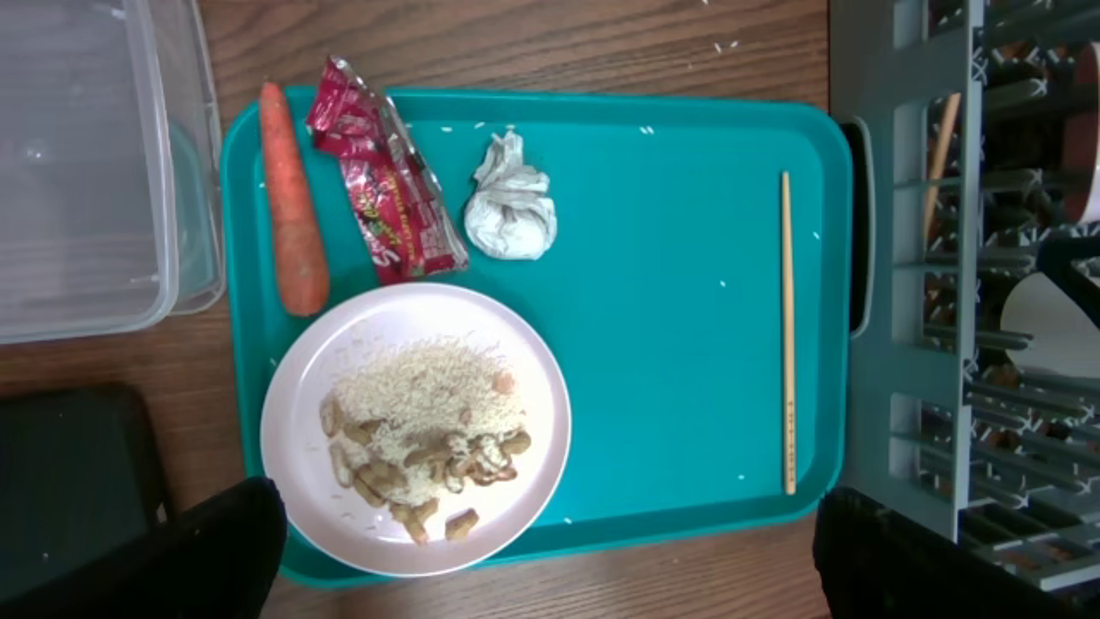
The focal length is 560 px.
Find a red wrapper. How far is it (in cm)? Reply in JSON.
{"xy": [418, 248], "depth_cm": 33.5}
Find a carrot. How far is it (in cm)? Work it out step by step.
Location: (296, 234)
Opposite edges: (276, 85), (308, 315)
Apparent size = √((308 - 276)² + (315 - 85)²) = 232 px
Real size ≈ 12.7 cm
Distance = focal length × real size / apparent size = 560 × 12.7 / 232 = 30.7 cm
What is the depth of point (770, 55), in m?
0.39
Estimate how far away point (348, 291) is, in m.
0.34
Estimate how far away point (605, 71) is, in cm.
36.9
